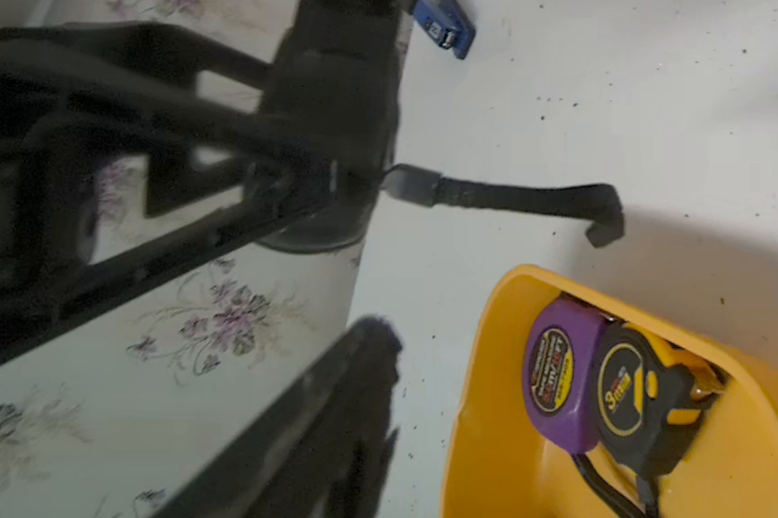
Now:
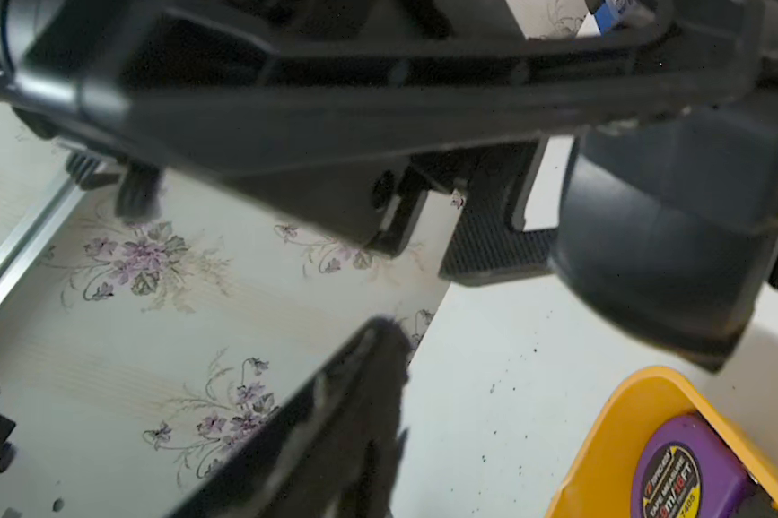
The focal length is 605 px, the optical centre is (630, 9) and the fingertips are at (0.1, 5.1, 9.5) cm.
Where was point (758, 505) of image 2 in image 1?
[613, 333]
